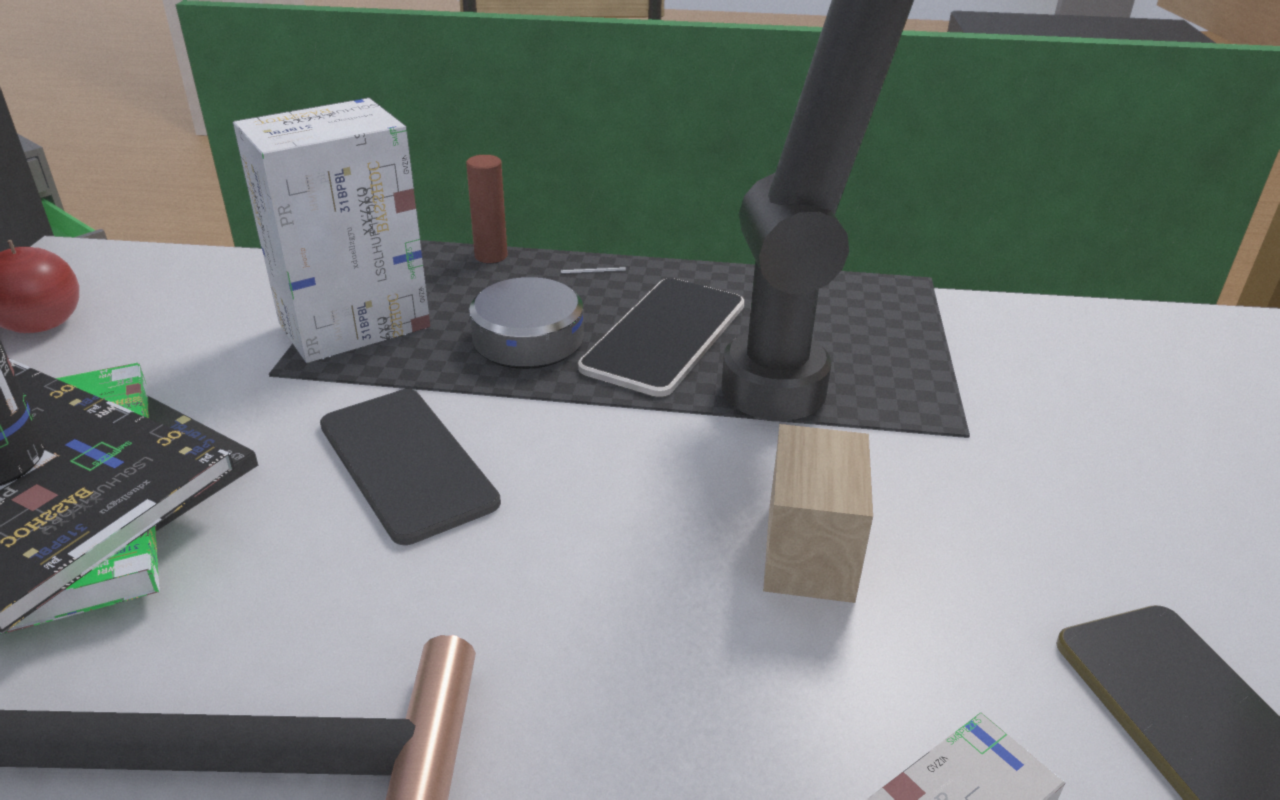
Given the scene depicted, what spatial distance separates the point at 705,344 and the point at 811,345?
0.287 ft

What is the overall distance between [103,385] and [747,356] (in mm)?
432

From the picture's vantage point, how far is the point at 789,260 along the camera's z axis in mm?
608

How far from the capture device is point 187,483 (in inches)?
21.96

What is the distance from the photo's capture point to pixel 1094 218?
45.74 inches

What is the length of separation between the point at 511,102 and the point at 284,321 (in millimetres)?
505

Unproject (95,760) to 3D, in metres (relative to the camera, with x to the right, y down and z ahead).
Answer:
(-0.244, 0.161, 0.439)

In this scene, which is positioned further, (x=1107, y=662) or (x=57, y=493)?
(x=57, y=493)

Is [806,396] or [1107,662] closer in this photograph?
[1107,662]

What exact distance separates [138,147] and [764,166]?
284.5 centimetres

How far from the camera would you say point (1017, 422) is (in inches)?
27.04

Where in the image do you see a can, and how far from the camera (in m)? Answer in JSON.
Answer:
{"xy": [527, 322], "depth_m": 0.713}

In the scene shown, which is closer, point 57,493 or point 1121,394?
point 57,493

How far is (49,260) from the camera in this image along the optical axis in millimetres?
740

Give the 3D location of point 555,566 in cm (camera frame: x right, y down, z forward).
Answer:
(-4.9, 9.6, 56.5)

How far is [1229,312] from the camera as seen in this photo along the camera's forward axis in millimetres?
819

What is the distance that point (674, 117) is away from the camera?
113.9cm

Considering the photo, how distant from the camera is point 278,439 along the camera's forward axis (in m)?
0.657
